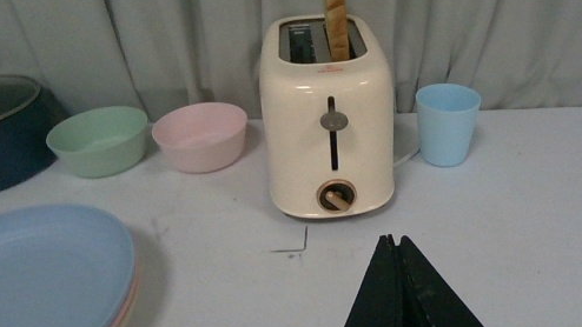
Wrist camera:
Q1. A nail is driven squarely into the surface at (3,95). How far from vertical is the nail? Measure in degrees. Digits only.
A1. 7

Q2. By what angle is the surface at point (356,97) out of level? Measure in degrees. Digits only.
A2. 77

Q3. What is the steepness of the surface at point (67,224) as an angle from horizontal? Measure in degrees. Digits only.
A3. 58

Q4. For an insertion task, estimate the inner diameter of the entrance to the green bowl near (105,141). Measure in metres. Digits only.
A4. 0.103

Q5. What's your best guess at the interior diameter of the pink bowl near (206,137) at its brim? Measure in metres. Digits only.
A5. 0.105

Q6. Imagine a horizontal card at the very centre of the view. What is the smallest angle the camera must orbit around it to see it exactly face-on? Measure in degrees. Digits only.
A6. 57

